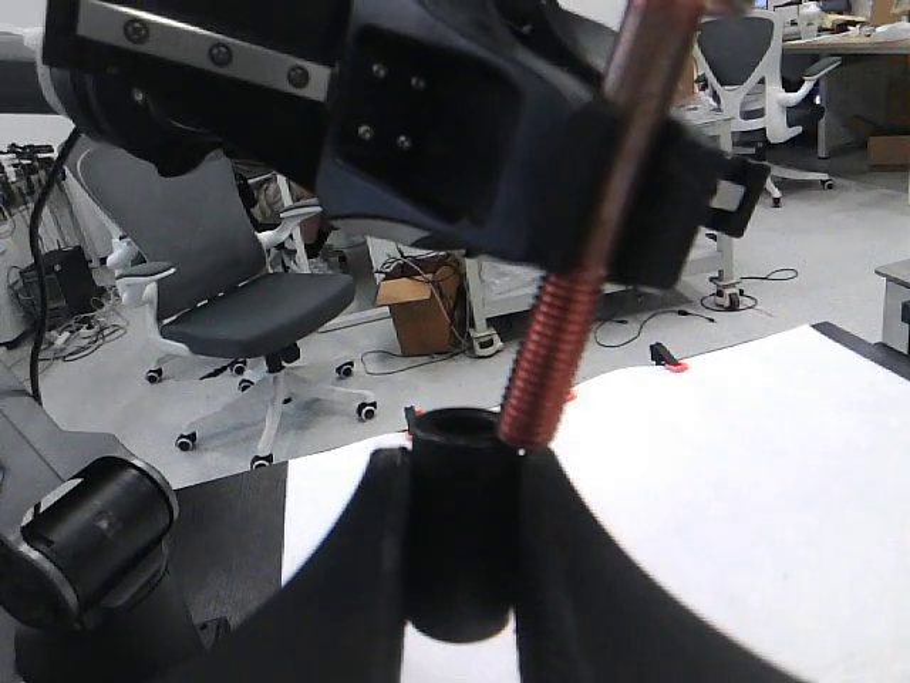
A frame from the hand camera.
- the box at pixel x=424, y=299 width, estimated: 1 ft
